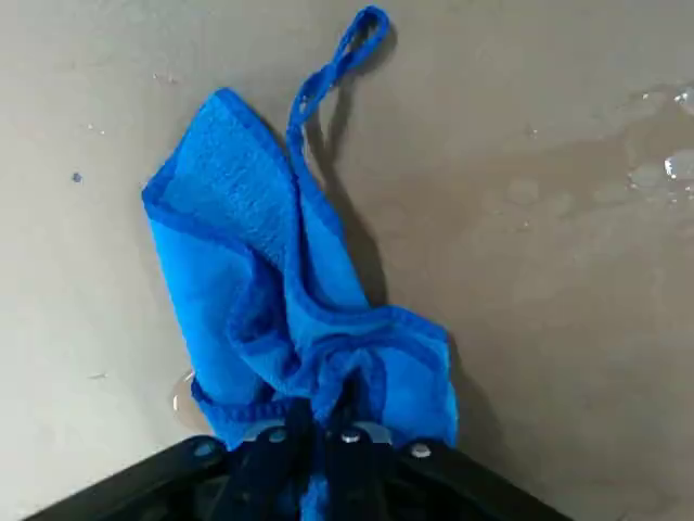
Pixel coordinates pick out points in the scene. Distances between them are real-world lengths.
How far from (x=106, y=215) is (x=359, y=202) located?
8.9 centimetres

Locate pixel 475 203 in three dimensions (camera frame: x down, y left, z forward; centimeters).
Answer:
(-2.1, -4.2, 13.9)

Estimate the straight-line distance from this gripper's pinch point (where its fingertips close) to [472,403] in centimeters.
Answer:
5.5

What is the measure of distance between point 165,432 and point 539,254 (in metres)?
0.160

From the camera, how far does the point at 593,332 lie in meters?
0.149

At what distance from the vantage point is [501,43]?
0.126m

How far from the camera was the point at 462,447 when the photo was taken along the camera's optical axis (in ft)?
0.545

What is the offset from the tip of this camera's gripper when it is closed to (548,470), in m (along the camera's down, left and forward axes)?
(0.030, -0.087, 0.010)

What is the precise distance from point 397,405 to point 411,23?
118 mm

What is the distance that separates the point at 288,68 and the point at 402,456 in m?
0.117

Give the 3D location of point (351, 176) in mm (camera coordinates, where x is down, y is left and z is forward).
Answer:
(-30, -1, 139)

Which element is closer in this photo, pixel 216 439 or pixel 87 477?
pixel 216 439

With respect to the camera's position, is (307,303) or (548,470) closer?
(307,303)

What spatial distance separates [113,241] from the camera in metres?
0.150

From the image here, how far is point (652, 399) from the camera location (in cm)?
15.5

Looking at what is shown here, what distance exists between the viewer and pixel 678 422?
156 mm

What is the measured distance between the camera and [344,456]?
9.8 centimetres

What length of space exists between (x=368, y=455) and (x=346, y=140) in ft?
0.306

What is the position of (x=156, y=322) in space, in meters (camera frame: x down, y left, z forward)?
(0.021, 0.073, 0.158)

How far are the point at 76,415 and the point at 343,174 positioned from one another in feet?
0.482

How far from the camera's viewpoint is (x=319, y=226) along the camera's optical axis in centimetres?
13.2

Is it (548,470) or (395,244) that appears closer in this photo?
(395,244)

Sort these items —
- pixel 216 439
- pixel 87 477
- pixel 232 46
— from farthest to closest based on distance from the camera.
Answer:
pixel 87 477 → pixel 232 46 → pixel 216 439

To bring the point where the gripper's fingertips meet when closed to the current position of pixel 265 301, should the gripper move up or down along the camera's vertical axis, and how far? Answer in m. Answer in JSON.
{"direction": "up", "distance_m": 0.039}

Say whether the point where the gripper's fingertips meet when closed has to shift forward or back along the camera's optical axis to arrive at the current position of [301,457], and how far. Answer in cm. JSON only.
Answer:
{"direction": "back", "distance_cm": 4.5}

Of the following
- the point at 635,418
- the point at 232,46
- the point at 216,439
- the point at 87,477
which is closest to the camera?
the point at 216,439

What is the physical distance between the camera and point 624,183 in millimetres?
135
